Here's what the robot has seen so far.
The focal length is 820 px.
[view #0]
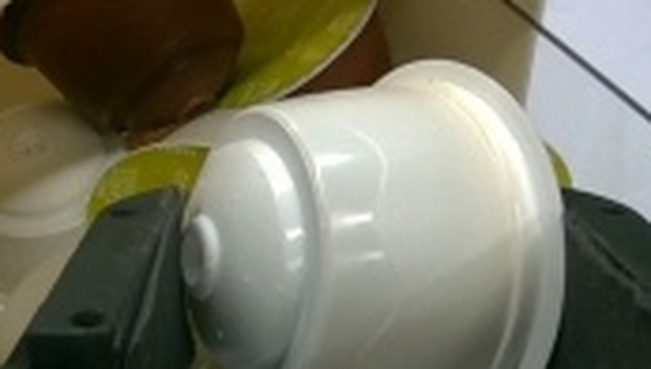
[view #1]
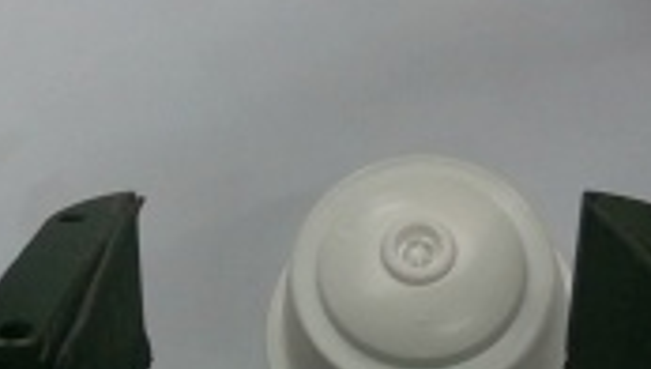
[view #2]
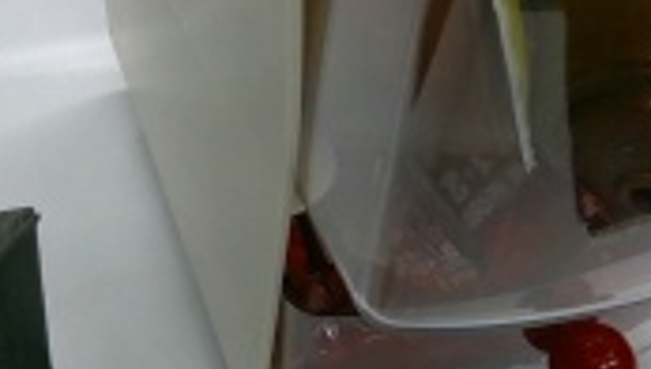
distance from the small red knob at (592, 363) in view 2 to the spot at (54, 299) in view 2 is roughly 15 cm
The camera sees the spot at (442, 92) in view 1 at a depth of 16 cm.
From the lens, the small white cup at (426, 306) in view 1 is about 11 cm away.
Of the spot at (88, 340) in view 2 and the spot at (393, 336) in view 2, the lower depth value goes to the spot at (393, 336) in view 2.
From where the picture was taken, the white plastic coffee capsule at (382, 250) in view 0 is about 9 cm away.
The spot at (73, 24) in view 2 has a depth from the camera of 31 cm.
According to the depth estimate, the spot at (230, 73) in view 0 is 18 cm from the camera.
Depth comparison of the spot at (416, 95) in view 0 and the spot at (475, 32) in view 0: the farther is the spot at (475, 32) in view 0.
